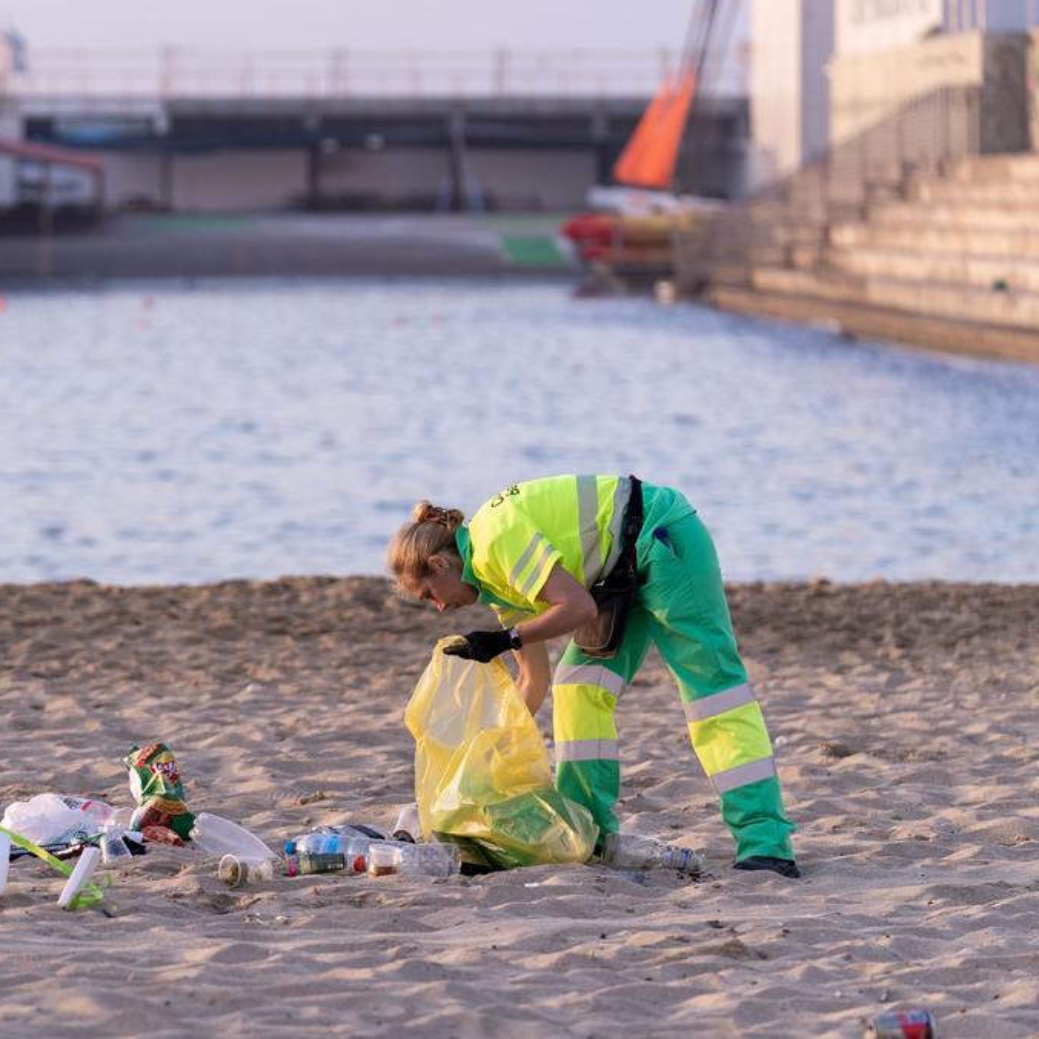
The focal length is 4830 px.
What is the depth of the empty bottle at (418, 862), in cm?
1222.7
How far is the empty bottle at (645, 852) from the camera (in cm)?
1232.0
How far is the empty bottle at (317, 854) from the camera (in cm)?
1225.8
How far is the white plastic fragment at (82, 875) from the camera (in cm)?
1158.6
